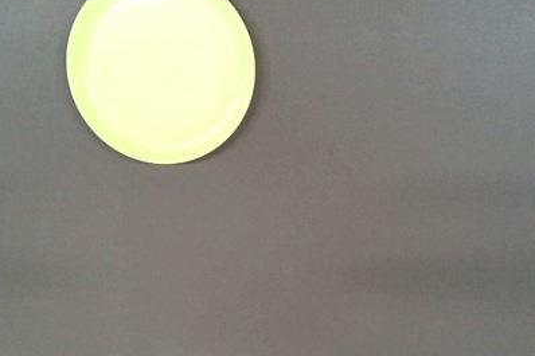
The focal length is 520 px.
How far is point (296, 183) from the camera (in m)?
0.56
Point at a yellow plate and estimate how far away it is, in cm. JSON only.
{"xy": [161, 63], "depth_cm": 52.1}
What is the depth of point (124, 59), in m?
0.52
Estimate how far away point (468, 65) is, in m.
0.52
